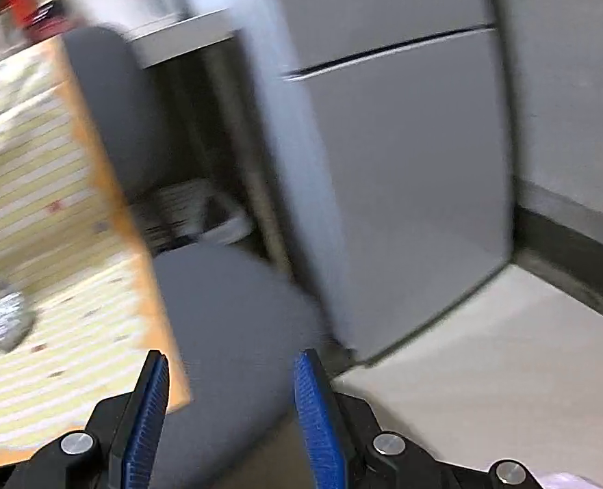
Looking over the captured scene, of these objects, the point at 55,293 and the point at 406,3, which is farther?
the point at 406,3

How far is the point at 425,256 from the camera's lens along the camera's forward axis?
842 millimetres

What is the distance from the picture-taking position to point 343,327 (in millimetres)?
862

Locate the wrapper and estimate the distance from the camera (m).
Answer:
(4, 322), 0.425 m

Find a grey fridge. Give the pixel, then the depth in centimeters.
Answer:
[360,65], 61.7 centimeters

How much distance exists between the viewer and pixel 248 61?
0.684m

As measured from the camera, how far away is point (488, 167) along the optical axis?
2.812 ft

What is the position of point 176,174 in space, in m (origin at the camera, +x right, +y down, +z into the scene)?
(-0.322, -0.185, 1.059)

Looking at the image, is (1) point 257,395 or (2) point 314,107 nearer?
(1) point 257,395

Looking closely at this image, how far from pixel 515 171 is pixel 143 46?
0.899m

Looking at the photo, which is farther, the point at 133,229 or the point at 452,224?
the point at 452,224

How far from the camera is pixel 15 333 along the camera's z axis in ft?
1.404

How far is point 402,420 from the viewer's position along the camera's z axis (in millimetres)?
744

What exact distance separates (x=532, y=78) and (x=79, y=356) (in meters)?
1.001

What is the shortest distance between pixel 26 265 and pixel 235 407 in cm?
40.8

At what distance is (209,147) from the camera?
104.5 centimetres

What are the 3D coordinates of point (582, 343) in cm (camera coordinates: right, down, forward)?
(63.1, 20.5, 75.9)

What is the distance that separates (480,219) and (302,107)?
51.9cm

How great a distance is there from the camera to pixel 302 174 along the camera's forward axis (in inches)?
28.52
